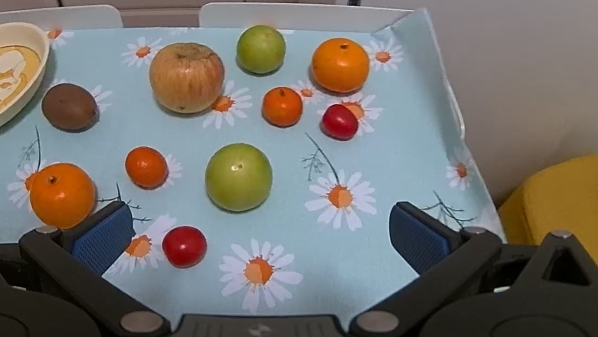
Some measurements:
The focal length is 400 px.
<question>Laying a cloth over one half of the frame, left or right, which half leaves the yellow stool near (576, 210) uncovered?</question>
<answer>left</answer>
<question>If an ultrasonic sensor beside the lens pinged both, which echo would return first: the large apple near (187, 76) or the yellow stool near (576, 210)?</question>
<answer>the large apple</answer>
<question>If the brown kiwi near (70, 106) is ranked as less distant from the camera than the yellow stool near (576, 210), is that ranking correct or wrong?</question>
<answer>correct</answer>
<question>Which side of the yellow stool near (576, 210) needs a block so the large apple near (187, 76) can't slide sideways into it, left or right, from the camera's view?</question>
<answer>left</answer>
